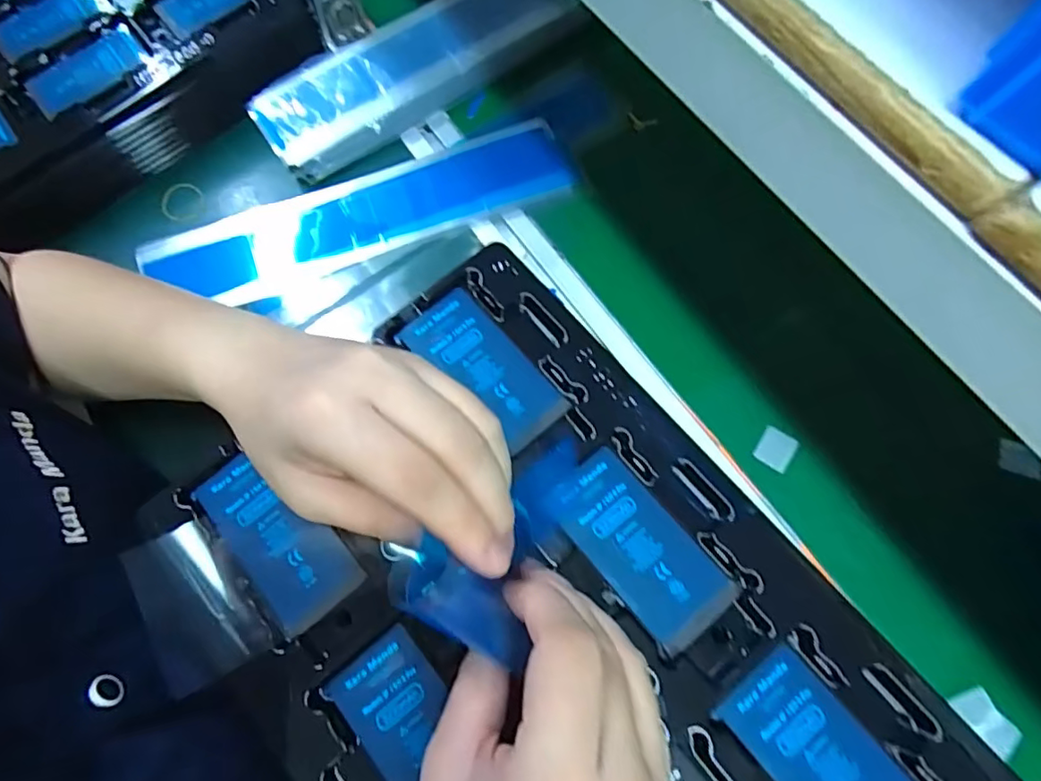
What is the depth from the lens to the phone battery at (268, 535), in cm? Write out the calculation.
Opposite edges: (225, 465), (332, 611)
Real size across the line of sight ≈ 8.5 cm
Size in pixels = √((332 - 225)² + (611 - 465)²) = 181 px
Focal length ≈ 570 px
Depth = focal length · real size / size in pixels = 570 · 8.5 / 181 = 26.8 cm
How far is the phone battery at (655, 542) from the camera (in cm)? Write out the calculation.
Opposite edges: (570, 478), (709, 628)
Real size across the line of sight ≈ 9.2 cm
Size in pixels = √((709 - 570)² + (628 - 478)²) = 205 px
Depth = focal length · real size / size in pixels = 570 · 9.2 / 205 = 25.6 cm
